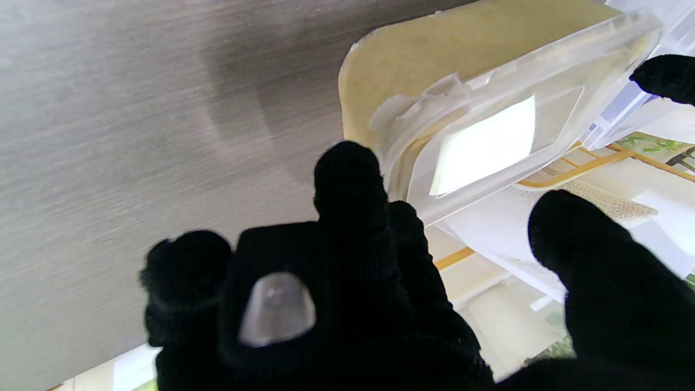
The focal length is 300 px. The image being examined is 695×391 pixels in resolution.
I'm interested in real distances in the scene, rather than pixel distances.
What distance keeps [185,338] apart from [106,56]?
9.3 cm

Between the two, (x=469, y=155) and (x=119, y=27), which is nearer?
(x=119, y=27)

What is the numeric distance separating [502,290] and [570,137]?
0.183 m

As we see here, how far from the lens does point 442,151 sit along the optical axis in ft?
0.461

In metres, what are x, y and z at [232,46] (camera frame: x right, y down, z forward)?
(-0.047, -0.056, 0.113)

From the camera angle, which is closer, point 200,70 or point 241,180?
point 200,70

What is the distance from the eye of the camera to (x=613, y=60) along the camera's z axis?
0.146 metres

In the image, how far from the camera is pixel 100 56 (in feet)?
0.312

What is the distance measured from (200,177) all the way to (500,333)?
0.955ft

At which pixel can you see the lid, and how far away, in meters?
(488,136), 0.152 meters

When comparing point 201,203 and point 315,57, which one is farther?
point 201,203

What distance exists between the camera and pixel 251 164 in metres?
0.168

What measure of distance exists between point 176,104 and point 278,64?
0.045 metres

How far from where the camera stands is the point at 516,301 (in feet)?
0.990

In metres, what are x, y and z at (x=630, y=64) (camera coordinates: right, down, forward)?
(0.148, -0.069, 0.156)

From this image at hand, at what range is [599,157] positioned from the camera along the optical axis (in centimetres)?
45.9

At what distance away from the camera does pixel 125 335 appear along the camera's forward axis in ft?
0.832

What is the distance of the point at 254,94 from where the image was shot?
0.134 meters
